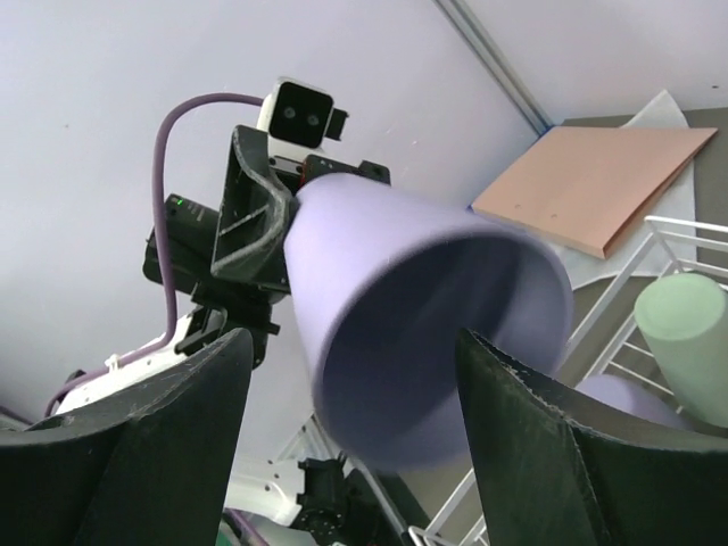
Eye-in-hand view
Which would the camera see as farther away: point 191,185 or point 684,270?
Point 191,185
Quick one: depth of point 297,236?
7 inches
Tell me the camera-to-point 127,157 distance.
27 inches
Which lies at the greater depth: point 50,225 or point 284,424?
Point 284,424
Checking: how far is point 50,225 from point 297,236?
26 inches
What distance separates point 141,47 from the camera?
26 inches
